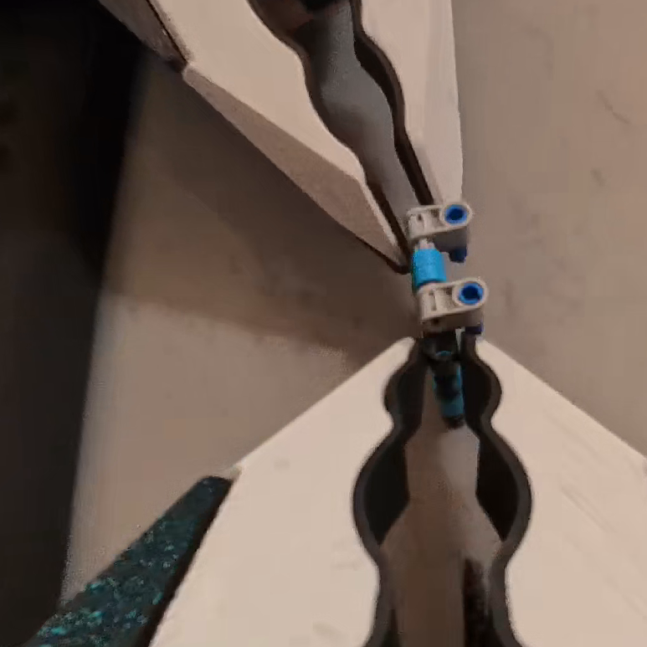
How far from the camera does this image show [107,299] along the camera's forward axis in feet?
0.755

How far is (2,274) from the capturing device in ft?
0.721

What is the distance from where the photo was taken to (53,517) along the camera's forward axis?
18.7 cm

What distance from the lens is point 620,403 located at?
162mm

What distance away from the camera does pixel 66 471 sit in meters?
0.195

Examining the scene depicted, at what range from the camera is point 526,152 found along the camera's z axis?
8.43 inches

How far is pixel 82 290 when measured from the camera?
0.742ft

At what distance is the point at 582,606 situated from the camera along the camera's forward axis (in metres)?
0.067

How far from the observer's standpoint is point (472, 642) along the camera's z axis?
0.466ft
